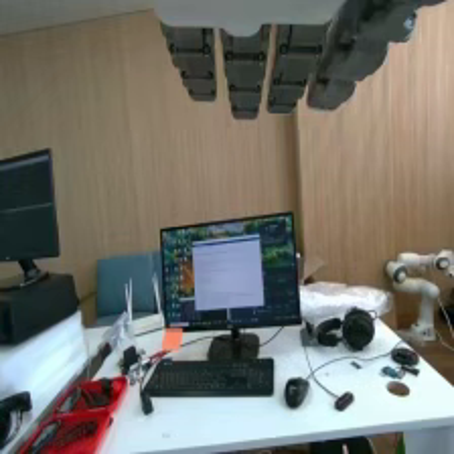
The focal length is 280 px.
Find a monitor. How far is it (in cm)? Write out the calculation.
Pixel: (236, 274)
Opposite edges: (165, 292), (296, 282)
Size in pixels = √((296 − 165)² + (292 − 282)²) = 131 px
Real size ≈ 53.1 cm
Depth = focal length × real size ÷ size in pixels = 280 × 53.1 ÷ 131 = 113.5 cm
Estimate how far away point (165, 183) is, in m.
2.671
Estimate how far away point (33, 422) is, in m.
0.905
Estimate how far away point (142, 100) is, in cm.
261.7
